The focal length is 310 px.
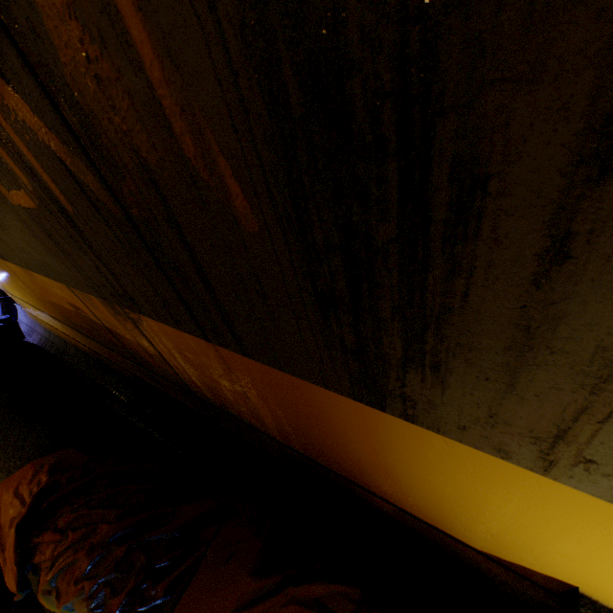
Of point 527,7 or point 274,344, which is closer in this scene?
point 527,7

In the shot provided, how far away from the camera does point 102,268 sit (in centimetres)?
159

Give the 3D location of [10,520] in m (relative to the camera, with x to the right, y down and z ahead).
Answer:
(-1.48, 1.07, 1.53)

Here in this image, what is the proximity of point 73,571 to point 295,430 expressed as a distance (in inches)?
46.3

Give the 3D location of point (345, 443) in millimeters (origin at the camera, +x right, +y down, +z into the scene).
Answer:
(185, 657, 1465)

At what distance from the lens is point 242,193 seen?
696 millimetres

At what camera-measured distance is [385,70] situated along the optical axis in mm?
405

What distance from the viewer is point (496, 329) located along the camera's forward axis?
0.59 metres

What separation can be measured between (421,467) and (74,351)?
17.6ft

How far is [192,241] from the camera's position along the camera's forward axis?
0.95 meters

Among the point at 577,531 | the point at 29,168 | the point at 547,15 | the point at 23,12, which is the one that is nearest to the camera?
the point at 547,15

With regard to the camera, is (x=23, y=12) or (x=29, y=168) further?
(x=29, y=168)

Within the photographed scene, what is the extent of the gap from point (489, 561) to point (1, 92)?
2.73 m

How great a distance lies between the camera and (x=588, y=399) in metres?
0.58

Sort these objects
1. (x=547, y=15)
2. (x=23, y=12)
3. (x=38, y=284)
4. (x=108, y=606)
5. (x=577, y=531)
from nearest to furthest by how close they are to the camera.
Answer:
(x=547, y=15) → (x=23, y=12) → (x=577, y=531) → (x=108, y=606) → (x=38, y=284)

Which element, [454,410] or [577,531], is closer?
[454,410]

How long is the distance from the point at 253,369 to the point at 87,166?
0.98 metres

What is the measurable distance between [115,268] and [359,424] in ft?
4.41

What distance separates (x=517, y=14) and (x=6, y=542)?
8.52 feet

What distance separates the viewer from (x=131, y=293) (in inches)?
63.9

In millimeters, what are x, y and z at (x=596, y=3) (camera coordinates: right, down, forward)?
(271, -283, 287)

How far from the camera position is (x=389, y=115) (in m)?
0.44

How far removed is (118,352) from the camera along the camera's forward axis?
10.7 ft
